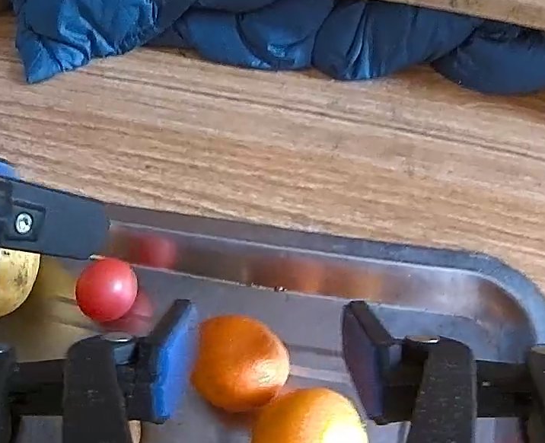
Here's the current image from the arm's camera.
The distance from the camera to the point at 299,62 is 0.30m.
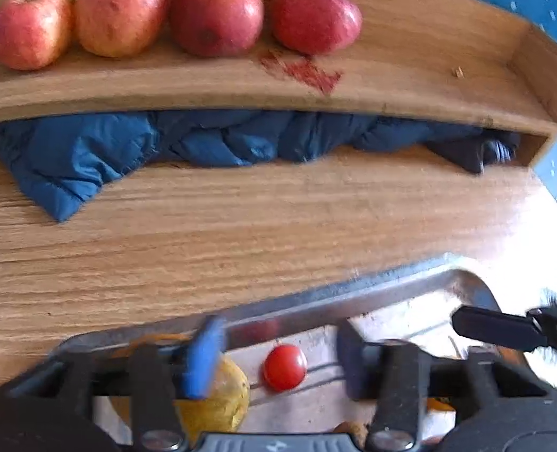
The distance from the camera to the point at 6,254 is 0.21m.
